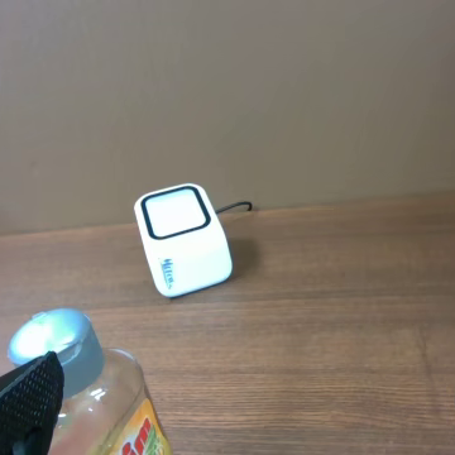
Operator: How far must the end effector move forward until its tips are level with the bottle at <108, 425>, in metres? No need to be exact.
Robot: It's 0.05 m.
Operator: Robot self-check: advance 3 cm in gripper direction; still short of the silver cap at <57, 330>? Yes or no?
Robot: Yes.
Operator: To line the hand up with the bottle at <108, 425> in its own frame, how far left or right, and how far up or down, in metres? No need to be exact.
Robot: Aligning the claw with the bottle at <108, 425> in the end effector's frame takes 0.06 m left and 0.07 m down.
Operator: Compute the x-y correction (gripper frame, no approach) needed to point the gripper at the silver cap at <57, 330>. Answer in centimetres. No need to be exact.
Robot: The gripper should go 8 cm left and 3 cm down.
